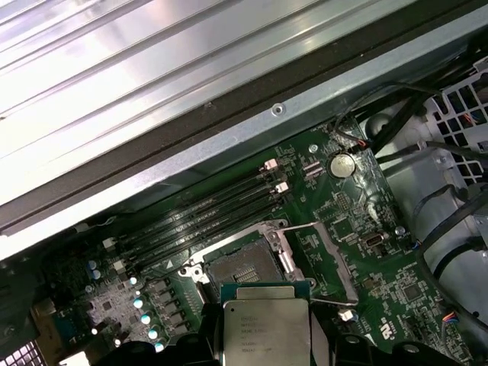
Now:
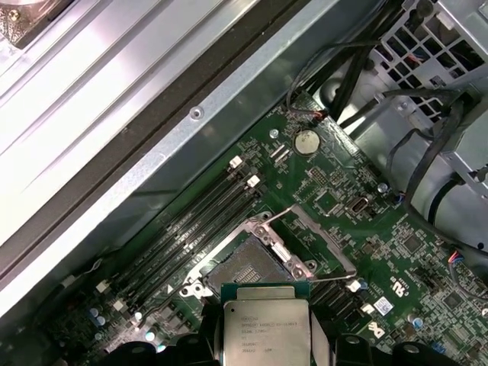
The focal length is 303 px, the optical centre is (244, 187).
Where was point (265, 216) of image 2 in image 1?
[281, 224]
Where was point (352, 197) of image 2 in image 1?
[369, 230]
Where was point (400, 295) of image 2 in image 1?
[386, 337]
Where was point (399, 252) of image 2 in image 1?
[397, 296]
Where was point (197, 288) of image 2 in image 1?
[197, 272]
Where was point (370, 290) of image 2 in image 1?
[359, 323]
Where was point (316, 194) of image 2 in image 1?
[336, 217]
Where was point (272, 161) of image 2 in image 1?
[303, 174]
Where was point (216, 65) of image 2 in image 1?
[310, 71]
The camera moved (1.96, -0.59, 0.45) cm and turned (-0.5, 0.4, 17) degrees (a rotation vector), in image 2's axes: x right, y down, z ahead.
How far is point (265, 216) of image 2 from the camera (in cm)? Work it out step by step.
Same point in image 1: (281, 224)
Lens distortion: small
With the camera's turn undone = (281, 224) rotated by (0.5, -0.4, -17) degrees = (288, 209)
Disparity in x = 288 - 265 = 23 px
Pixels from centre = 288 - 244 = 44 px
Depth = (focal length * move right - pixels from centre * move ahead) / disparity = (303 * 1.96 - 44 * 0.45) / 23 = (593.88 - 19.8) / 23 = 574.08 / 23 = 25.0 cm
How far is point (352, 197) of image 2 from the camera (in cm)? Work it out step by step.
Same point in image 1: (369, 230)
Lens distortion: small
With the camera's turn undone = (369, 230) rotated by (0.5, -0.4, -17) degrees = (373, 189)
Disparity in x = 373 - 352 = 21 px
Pixels from centre = 373 - 244 = 129 px
Depth = (focal length * move right - pixels from centre * move ahead) / disparity = (303 * 1.96 - 129 * 0.45) / 21 = (593.88 - 58.05) / 21 = 535.83 / 21 = 25.5 cm
